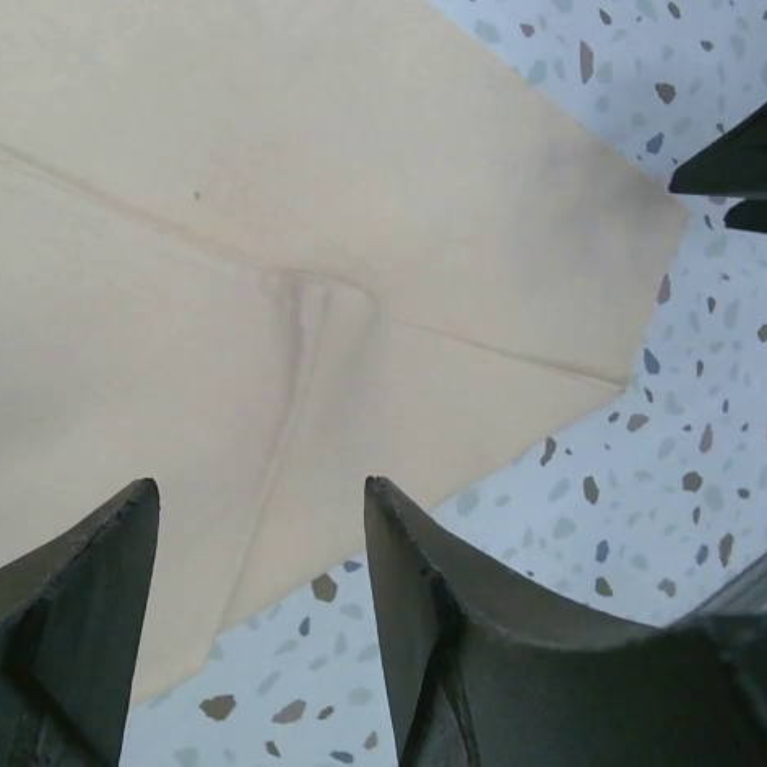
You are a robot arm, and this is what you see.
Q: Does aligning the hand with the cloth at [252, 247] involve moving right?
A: No.
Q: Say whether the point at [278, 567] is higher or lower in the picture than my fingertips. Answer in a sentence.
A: In the picture, the point at [278, 567] appears lower than the fingertips.
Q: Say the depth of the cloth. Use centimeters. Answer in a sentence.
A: In this image, the depth of the cloth is roughly 34.0 cm.
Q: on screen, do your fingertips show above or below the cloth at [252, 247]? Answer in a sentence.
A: In the 2D image, the fingertips are below the cloth at [252, 247].
